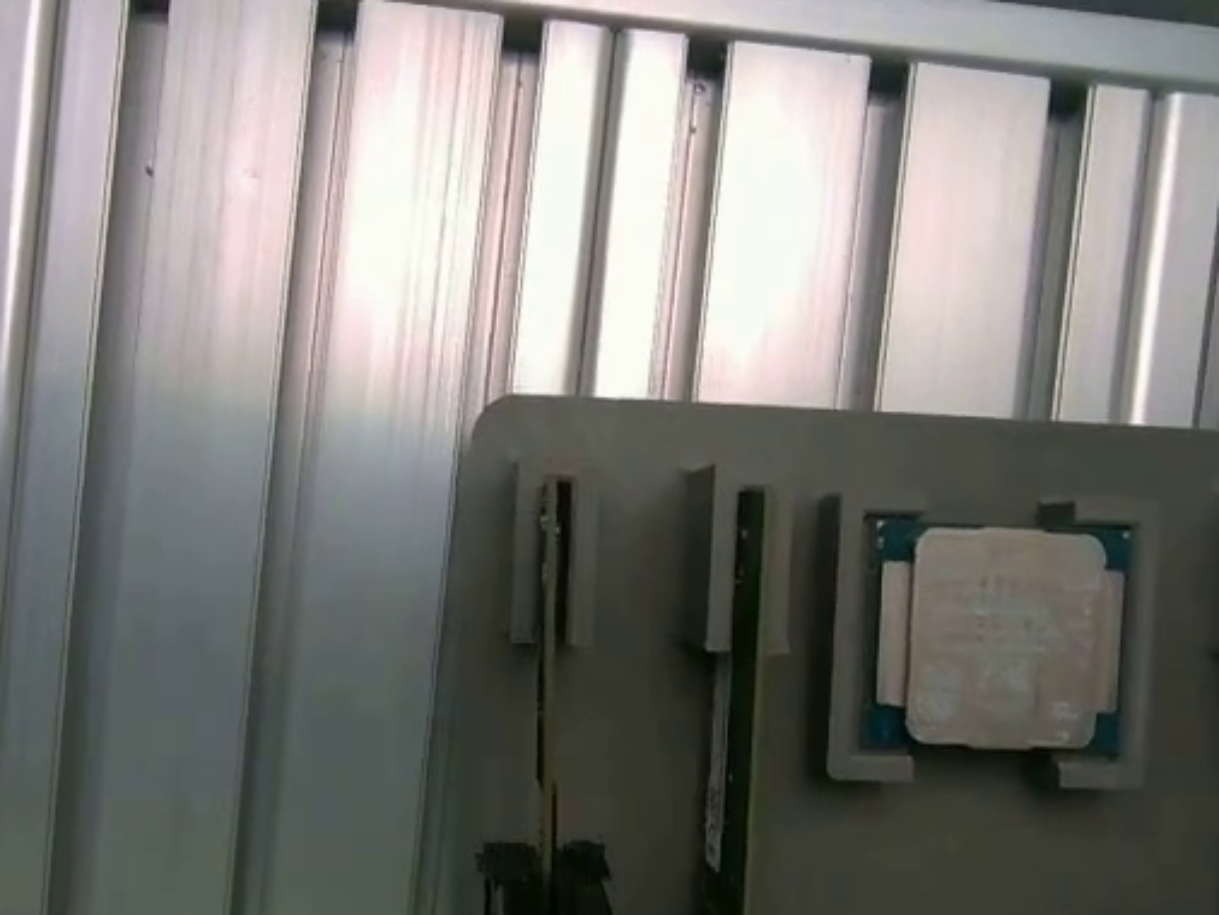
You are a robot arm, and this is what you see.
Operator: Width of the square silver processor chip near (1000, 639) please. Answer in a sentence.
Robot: The real-world width of the square silver processor chip near (1000, 639) is close to 39 mm.
